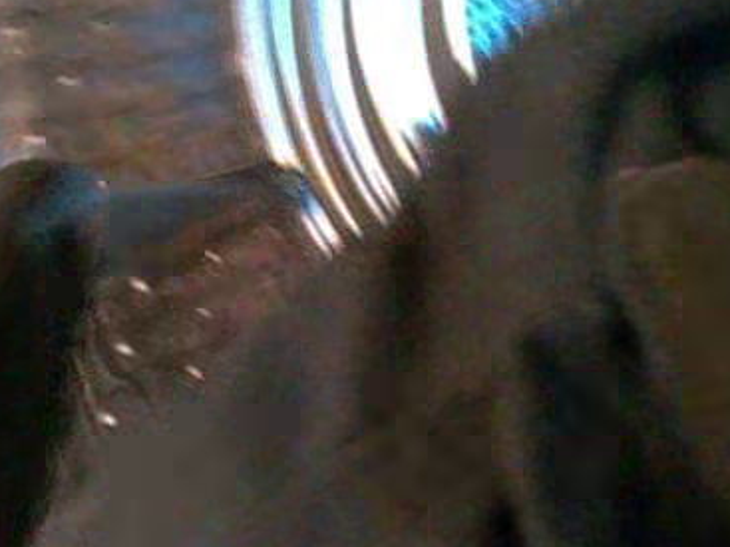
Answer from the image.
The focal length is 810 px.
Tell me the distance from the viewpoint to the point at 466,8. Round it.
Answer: approx. 52 cm
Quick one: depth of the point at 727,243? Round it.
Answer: approx. 8 cm
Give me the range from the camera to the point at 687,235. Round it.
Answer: approx. 9 cm
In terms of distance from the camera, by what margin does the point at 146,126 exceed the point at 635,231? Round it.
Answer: approx. 41 cm
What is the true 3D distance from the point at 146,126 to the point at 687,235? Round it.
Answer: approx. 46 cm
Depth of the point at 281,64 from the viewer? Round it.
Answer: approx. 54 cm
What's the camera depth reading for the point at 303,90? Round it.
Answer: approx. 54 cm
